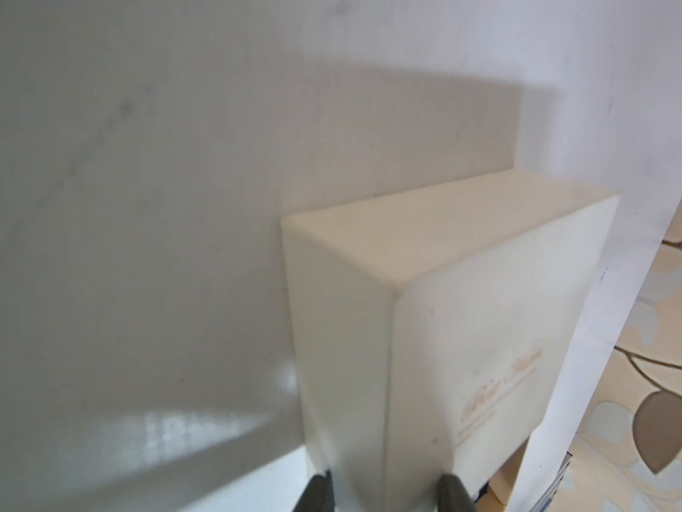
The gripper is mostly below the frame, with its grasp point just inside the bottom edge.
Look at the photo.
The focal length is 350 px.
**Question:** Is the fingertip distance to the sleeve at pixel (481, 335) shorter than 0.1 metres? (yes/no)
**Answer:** yes

